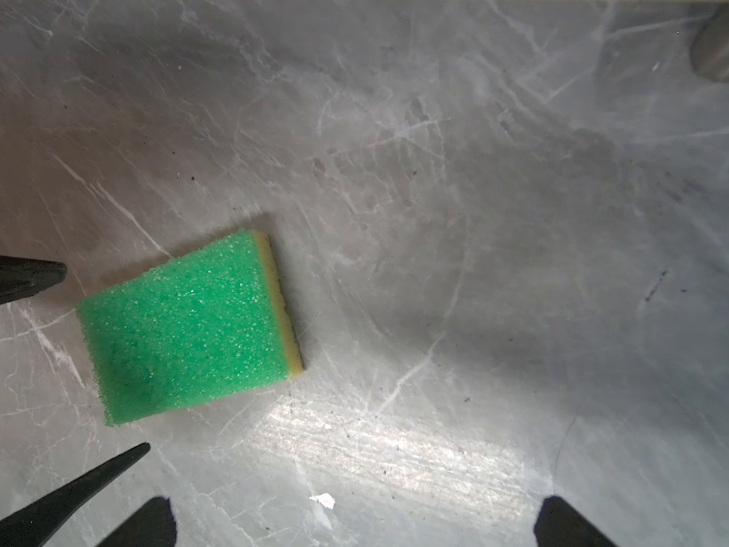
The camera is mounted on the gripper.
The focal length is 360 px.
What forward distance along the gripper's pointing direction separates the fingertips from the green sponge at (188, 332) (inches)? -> roughly 3.7 in
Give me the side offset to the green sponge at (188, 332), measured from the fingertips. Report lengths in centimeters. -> left 8.3 cm
